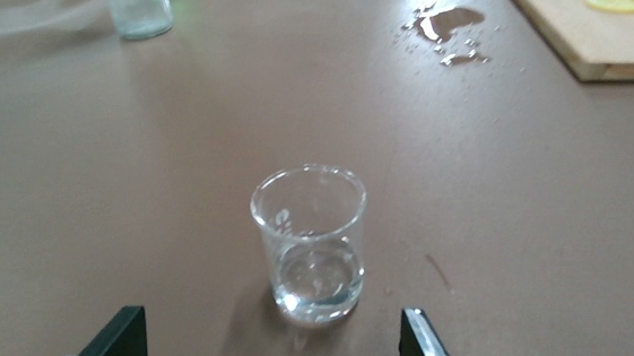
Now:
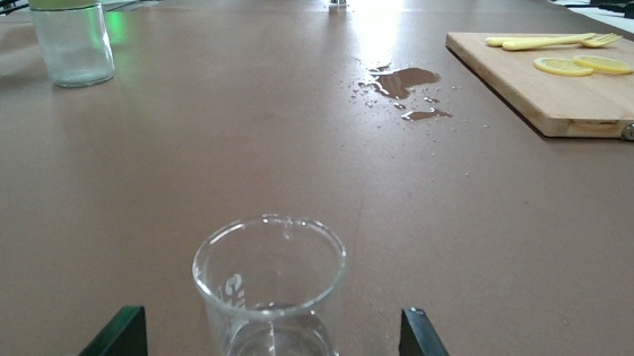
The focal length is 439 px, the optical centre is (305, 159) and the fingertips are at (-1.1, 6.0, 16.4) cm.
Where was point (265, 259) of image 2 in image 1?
[305, 198]
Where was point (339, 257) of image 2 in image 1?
[360, 197]
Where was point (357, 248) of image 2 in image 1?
[387, 187]
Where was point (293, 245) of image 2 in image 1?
[327, 188]
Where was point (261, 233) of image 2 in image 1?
[302, 178]
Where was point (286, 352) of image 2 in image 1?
[323, 267]
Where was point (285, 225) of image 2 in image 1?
[321, 172]
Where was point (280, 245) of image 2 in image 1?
[318, 187]
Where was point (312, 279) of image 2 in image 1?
[341, 213]
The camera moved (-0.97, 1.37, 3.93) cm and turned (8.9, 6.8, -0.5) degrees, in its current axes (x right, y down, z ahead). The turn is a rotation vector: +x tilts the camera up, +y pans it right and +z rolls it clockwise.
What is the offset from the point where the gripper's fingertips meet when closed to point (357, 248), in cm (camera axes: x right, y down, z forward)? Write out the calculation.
Same point in image 1: (387, 187)
Lens distortion: small
Without the rotation = (387, 187) rotated by (-8.9, -6.8, 0.5) degrees = (335, 256)
Shift in x = 335 − 357 = -22 px
Pixels from centre = 335 − 305 = 30 px
Depth = (focal length × move right − pixels from centre × move ahead) / shift = (439 × (-0.97) − 30 × 3.93) / (-22) = (-425.83 − 117.9) / (-22) = -543.73 / (-22) = 24.7 cm
Right of the camera = (x − centre x) × depth / focal length = (357 − 305) × 24.7 / 439 = 2.9 cm
Down from the camera = (y − centre y) × depth / focal length = (248 − 159) × 24.7 / 439 = 5.0 cm
From the fingertips = (right, down, depth) − fingertips = (2.9, 5.0, 24.7) − (-1.1, 6.0, 16.4) = (4.0, -1.0, 8.3) cm
Would closing now pinch that exact spot? no
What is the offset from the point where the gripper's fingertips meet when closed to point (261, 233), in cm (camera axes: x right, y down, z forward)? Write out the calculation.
Same point in image 1: (302, 178)
Lens distortion: small
Without the rotation = (302, 178) rotated by (-8.9, -6.8, 0.5) degrees = (248, 248)
Shift in y = 248 − 233 = 15 px
Pixels from centre = 248 − 159 = 89 px
Depth = (focal length × move down − pixels from centre × move ahead) / shift = (439 × 1.37 − 89 × 3.93) / 15 = (601.43 − 349.77) / 15 = 251.66 / 15 = 16.8 cm
Right of the camera = (x − centre x) × depth / focal length = (261 − 305) × 16.8 / 439 = -1.7 cm
Down from the camera = (y − centre y) × depth / focal length = (233 − 159) × 16.8 / 439 = 2.8 cm
From the fingertips = (right, down, depth) − fingertips = (-1.7, 2.8, 16.8) − (-1.1, 6.0, 16.4) = (-0.6, -3.2, 0.4) cm
Would closing now pinch that exact spot? no
